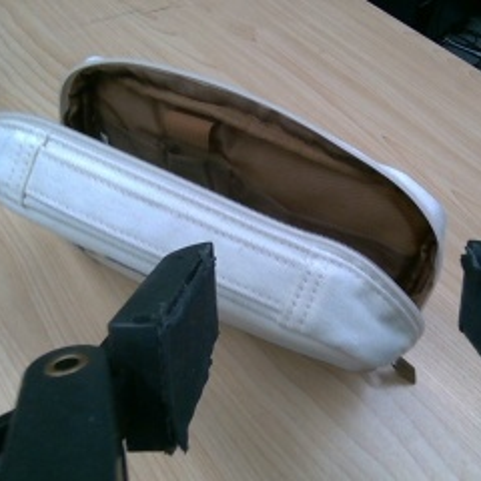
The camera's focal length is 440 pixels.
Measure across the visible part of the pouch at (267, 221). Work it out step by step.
Physical span: about 21.2 cm
Opposite edges: (62, 119), (424, 300)
Apparent span = sqrt((424 - 62)^2 + (300 - 119)^2) = 405 px
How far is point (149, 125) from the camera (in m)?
0.227
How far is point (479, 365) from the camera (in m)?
0.260
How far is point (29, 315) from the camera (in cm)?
23.4
